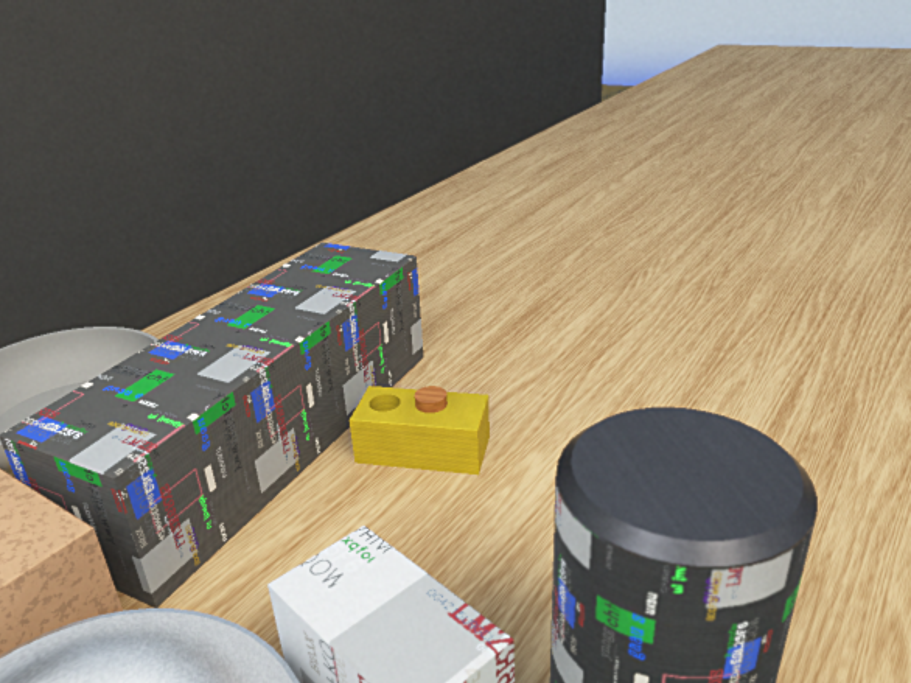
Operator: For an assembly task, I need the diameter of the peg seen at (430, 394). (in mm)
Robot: 17
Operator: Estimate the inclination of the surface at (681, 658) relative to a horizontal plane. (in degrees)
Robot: 90
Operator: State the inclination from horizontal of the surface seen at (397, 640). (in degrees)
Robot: 0
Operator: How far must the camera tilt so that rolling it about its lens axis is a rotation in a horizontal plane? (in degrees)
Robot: 62
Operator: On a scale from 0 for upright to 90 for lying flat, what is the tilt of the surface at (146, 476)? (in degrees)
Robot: 0
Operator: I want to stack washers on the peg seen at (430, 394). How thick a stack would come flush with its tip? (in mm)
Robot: 6
